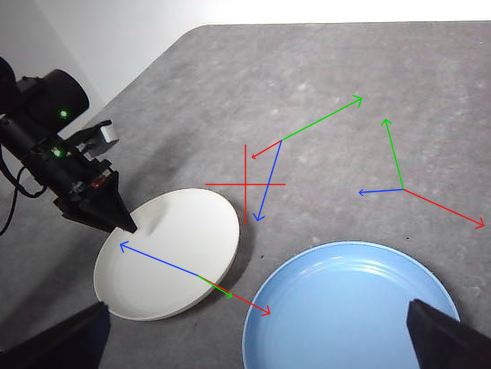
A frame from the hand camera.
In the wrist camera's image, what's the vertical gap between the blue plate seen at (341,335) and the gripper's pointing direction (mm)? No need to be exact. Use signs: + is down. +180
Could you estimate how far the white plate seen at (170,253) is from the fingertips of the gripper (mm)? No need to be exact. 435
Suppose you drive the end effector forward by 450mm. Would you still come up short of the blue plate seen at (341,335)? no
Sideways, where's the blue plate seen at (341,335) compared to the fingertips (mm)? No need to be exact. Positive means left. -81
